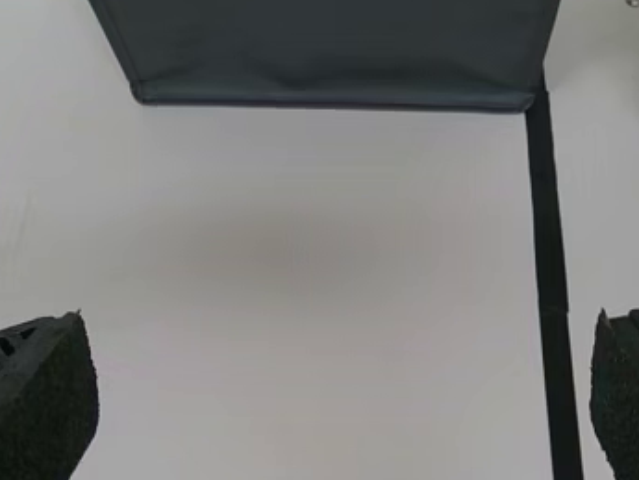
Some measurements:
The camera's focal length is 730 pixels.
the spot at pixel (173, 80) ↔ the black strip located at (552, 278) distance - 30 cm.
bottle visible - No.
